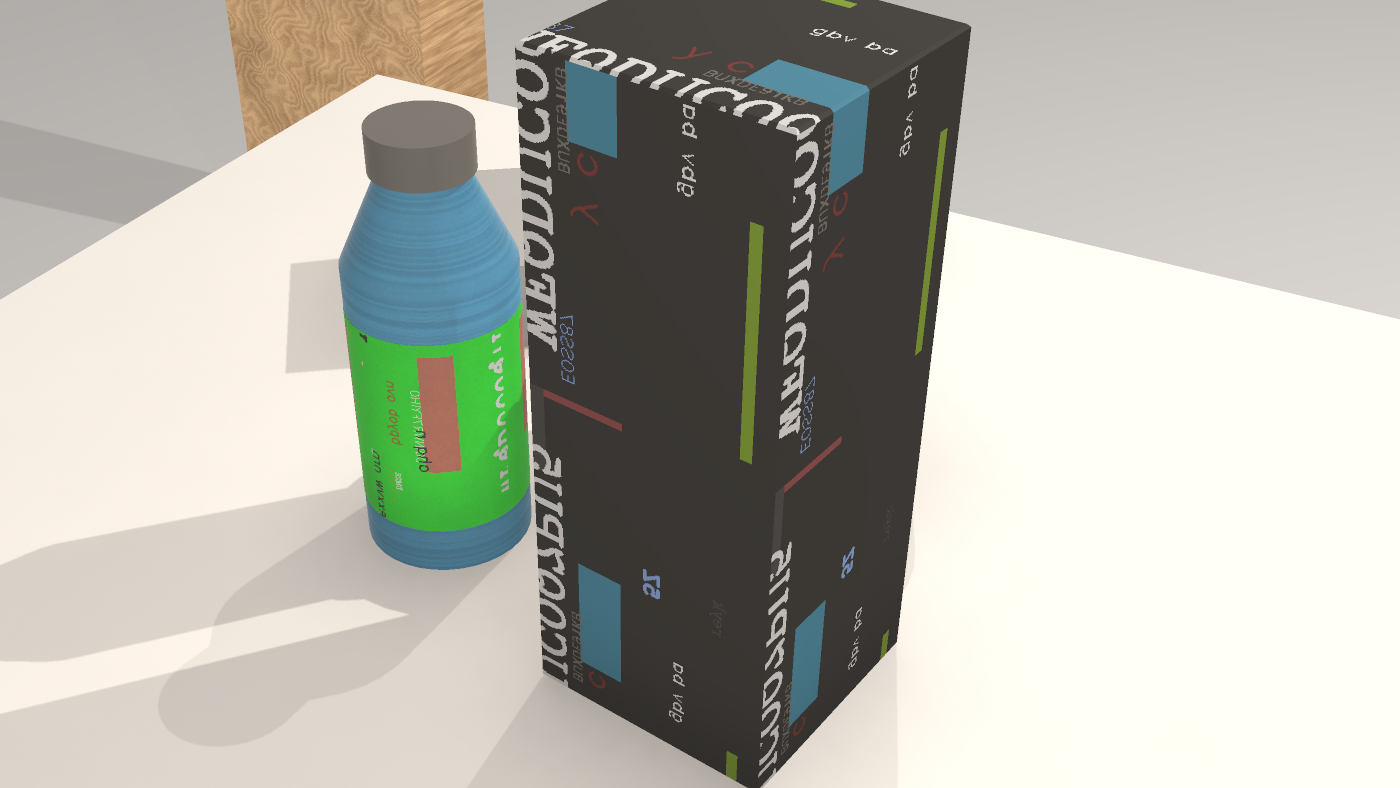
The distance of the bottle at (436, 345) from the box at (731, 350) is about twelve centimetres.
From where the picture was taken, the box at (731, 350) is about thirty-five centimetres away.
The additional distance from the camera to the spot at pixel (349, 44), beyond the spot at pixel (598, 587), is one hundred thirty-seven centimetres.
